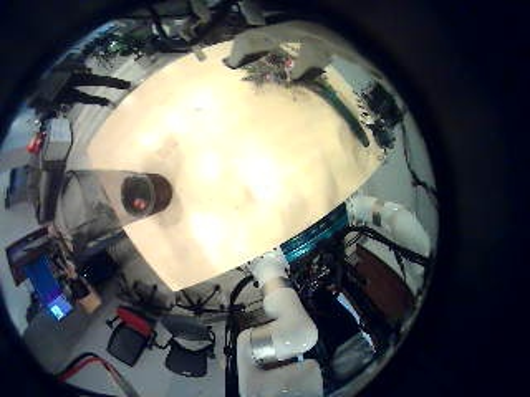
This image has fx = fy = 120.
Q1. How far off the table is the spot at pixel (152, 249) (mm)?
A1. About 0mm.

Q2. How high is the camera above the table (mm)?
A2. About 345mm.

